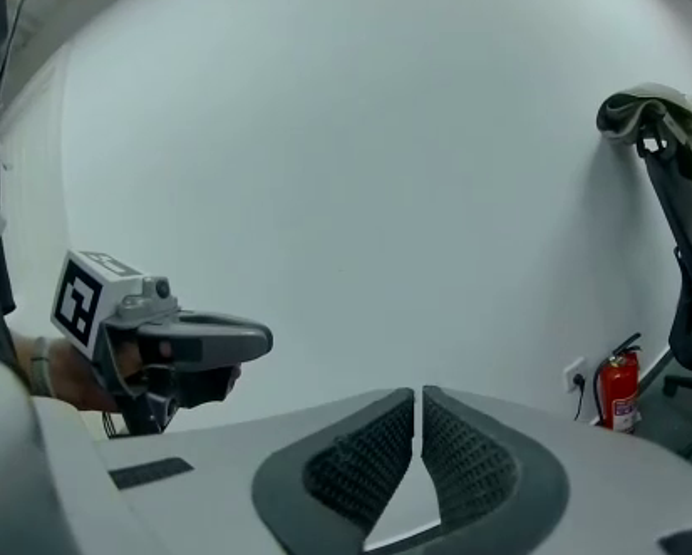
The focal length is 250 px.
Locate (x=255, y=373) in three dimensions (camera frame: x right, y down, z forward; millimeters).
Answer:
(-234, 238, 638)

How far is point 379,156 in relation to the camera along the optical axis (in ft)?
1.85

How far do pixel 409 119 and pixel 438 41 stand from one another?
0.29 metres

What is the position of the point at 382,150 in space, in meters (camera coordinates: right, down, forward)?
(0.077, -0.305, 0.560)

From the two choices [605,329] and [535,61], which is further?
[605,329]

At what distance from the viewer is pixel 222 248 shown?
1.979 ft

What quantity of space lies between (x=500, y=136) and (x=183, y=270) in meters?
0.89

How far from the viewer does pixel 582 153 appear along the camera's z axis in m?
0.51

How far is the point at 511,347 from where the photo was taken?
60.3cm

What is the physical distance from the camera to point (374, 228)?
0.58 meters

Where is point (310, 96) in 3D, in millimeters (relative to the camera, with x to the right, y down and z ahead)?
(-107, -436, 550)

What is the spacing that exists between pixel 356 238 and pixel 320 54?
49.5cm

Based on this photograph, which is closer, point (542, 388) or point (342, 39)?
point (342, 39)

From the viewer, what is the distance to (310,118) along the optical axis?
1.830 feet

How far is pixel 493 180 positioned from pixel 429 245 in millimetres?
253

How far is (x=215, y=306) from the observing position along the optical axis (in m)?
0.62

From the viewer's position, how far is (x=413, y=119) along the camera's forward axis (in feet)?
1.80

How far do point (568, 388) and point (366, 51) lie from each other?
3.969 feet

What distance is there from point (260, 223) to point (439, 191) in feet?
1.42

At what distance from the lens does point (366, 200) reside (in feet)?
1.89
